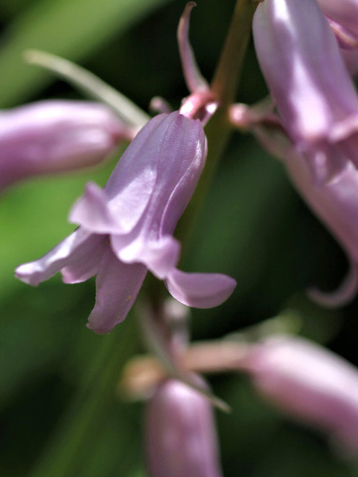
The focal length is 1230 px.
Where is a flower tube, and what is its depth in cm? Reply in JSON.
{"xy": [136, 226], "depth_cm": 9.4}
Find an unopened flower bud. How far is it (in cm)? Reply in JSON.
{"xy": [180, 433], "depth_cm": 13.1}
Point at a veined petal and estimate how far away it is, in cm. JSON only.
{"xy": [115, 292], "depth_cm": 9.3}
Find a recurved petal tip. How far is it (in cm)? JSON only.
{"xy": [200, 288], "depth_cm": 9.0}
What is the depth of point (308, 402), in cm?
14.8
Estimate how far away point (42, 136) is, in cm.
12.4
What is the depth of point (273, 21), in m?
0.10
